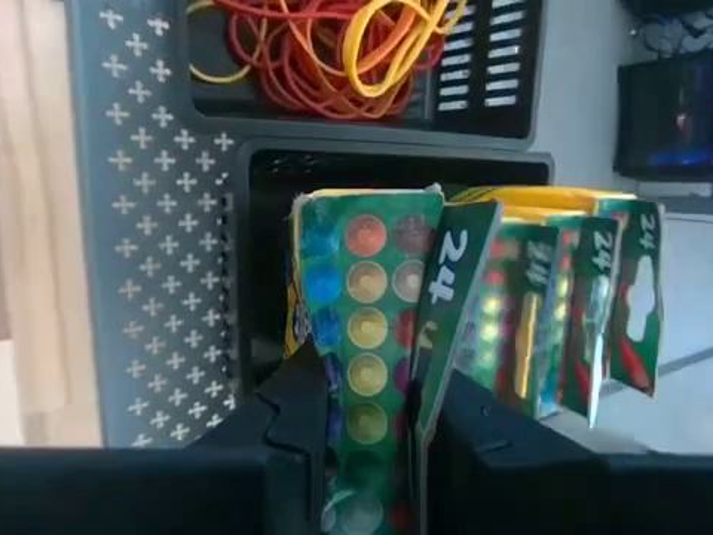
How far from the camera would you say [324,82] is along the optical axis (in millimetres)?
188

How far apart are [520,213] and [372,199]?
4.06 inches

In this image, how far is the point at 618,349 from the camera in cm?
18.9

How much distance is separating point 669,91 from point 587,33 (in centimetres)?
41.2

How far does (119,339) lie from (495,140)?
0.548 feet

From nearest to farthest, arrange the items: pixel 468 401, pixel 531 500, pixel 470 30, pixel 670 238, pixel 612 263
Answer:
pixel 531 500 → pixel 468 401 → pixel 612 263 → pixel 470 30 → pixel 670 238

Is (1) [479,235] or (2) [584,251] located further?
(2) [584,251]

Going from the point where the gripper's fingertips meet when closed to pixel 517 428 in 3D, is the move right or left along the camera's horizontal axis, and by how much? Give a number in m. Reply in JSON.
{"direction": "right", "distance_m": 0.019}

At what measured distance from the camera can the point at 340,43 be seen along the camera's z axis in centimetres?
18.5

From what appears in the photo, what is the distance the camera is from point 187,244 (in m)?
0.182

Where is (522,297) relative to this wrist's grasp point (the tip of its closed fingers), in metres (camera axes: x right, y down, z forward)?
(0.052, -0.009, 0.054)

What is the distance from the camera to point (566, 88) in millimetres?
1898

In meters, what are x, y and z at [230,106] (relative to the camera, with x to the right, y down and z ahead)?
(-0.050, -0.063, 0.186)

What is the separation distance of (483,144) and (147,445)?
7.11 inches

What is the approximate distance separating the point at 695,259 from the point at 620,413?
0.915 m

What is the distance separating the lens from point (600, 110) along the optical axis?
205.4 cm

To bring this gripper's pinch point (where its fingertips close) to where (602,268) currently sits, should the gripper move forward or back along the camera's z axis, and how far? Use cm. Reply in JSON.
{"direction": "forward", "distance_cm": 6.0}

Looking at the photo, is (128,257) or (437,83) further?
(437,83)

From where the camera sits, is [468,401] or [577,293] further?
[577,293]

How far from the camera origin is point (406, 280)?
0.080 meters

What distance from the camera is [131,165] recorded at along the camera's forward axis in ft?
0.546

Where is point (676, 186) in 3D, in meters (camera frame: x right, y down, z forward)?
(1.411, -0.358, 2.216)

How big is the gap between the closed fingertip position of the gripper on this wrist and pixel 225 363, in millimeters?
109

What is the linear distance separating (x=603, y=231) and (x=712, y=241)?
3145 millimetres

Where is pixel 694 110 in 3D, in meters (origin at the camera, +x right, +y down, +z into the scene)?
(1.306, -0.608, 1.947)

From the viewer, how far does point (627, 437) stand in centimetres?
260.4

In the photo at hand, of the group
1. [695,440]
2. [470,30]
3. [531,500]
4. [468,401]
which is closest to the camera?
[531,500]
